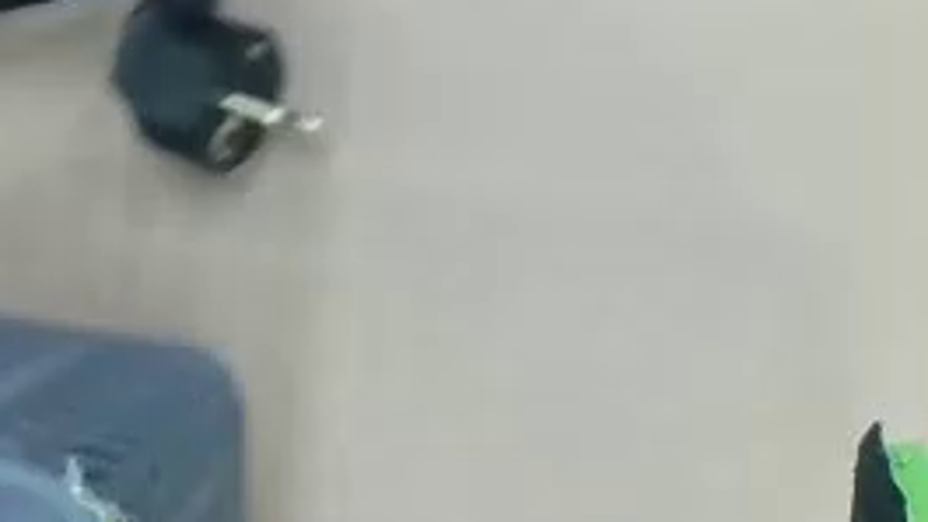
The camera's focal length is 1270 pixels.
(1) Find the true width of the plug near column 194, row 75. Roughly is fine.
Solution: About 0.04 meters.
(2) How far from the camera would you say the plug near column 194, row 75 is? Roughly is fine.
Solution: I'd say 0.30 meters.
